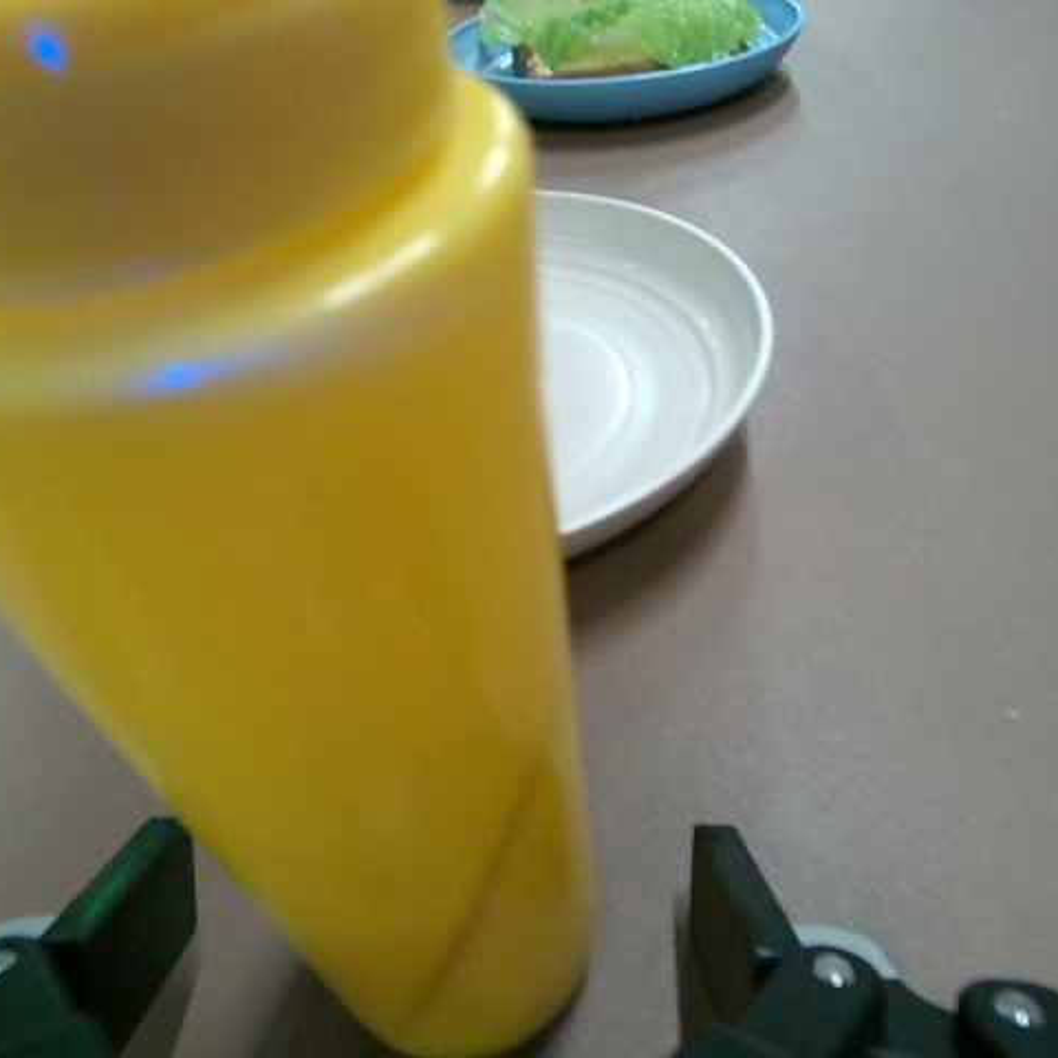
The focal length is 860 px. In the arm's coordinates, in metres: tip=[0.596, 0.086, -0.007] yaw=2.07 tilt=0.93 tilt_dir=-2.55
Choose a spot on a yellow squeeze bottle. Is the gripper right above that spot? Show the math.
Yellow squeeze bottle: at (164, 276)
Where the gripper would land: (450, 843)
Error right in the image ~ -0.001 m
Error up in the image ~ -0.013 m, ignoring height (the point only appears above the landing spot because of the viewpoint)
Image right, in the arm's axes = (cos(yaw), sin(yaw)) = (cos(2.07), sin(2.07)) = (-0.479, 0.878)
Image up, in the arm's axes = (-sin(yaw), cos(yaw)) = (-0.878, -0.479)
Move = error right * image right + error up * image up = -0.001 * (-0.479, 0.878) + (-0.013) * (-0.878, -0.479) = (0.012, 0.005) m
Target = tip + move = (0.596, 0.086) + (0.012, 0.005) = (0.608, 0.091) m
Distance to move = sqrt(0.012**2 + 0.005**2) = 0.013 m
Lined up (within 0.02 m)? 0.013 < 0.02, so yes
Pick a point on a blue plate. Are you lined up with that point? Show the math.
Blue plate: at (580, 100)
Where the gripper would land: (450, 843)
Error right in the image ~ 0.054 m
Error up in the image ~ 0.359 m
Image right, in the arm's axes = (cos(yaw), sin(yaw)) = (cos(2.07), sin(2.07)) = (-0.479, 0.878)
Image up, in the arm's axes = (-sin(yaw), cos(yaw)) = (-0.878, -0.479)
Move = error right * image right + error up * image up = 0.054 * (-0.479, 0.878) + 0.359 * (-0.878, -0.479) = (-0.341, -0.125) m
Target = tip + move = (0.596, 0.086) + (-0.341, -0.125) = (0.255, -0.039) m
Distance to move = sqrt((-0.341)**2 + (-0.125)**2) = 0.363 m
Lined up (within 0.02 m)? 0.363 >= 0.02, so no
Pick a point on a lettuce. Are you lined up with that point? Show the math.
Lettuce: at (591, 34)
Where the gripper would land: (450, 843)
Error right in the image ~ 0.065 m
Error up in the image ~ 0.419 m
Image right, in the arm's axes = (cos(yaw), sin(yaw)) = (cos(2.07), sin(2.07)) = (-0.479, 0.878)
Image up, in the arm's axes = (-sin(yaw), cos(yaw)) = (-0.878, -0.479)
Move = error right * image right + error up * image up = 0.065 * (-0.479, 0.878) + 0.419 * (-0.878, -0.479) = (-0.399, -0.144) m
Target = tip + move = (0.596, 0.086) + (-0.399, -0.144) = (0.197, -0.058) m
Distance to move = sqrt((-0.399)**2 + (-0.144)**2) = 0.424 m
Lined up (within 0.02 m)? 0.424 >= 0.02, so no
